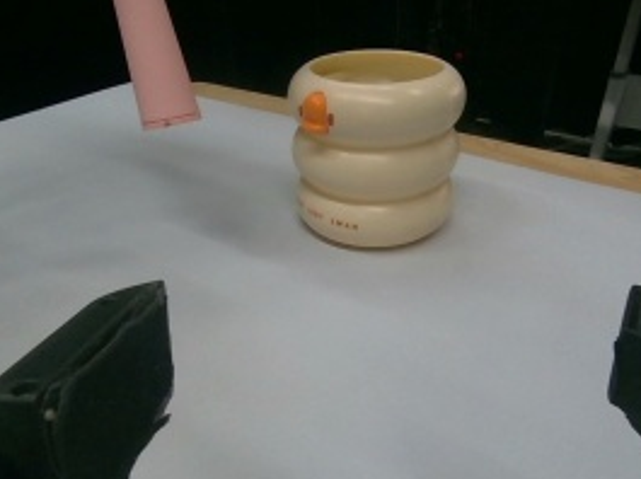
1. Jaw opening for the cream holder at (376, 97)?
approximately 9.7 centimeters
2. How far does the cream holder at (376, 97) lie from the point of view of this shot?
approximately 27.2 centimeters
